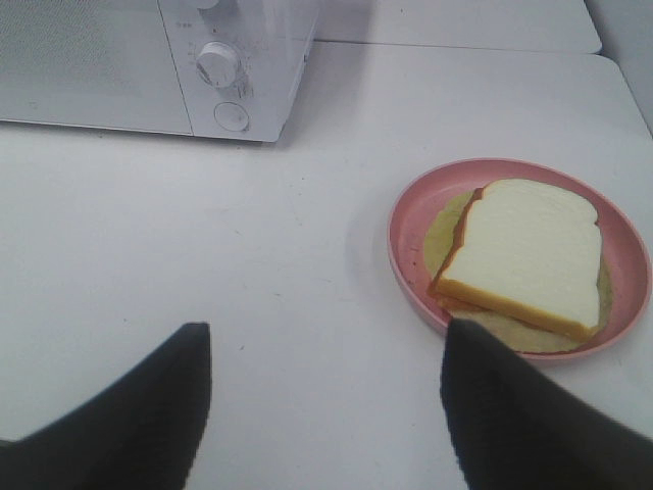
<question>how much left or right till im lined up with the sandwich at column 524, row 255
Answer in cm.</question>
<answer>Right 15.7 centimetres.</answer>
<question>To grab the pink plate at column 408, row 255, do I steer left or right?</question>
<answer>Right.</answer>
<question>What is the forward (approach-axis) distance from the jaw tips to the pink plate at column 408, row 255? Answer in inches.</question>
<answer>12.2 inches.</answer>
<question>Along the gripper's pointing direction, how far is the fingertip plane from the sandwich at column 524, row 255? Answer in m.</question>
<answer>0.252 metres.</answer>
